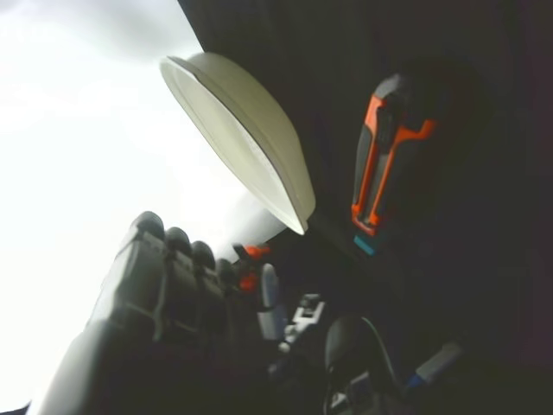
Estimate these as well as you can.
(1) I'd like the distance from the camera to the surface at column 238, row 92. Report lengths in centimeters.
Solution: 22 centimeters.
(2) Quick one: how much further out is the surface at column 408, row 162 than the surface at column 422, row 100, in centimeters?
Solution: 3 centimeters.
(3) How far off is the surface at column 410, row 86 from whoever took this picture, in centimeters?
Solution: 11 centimeters.
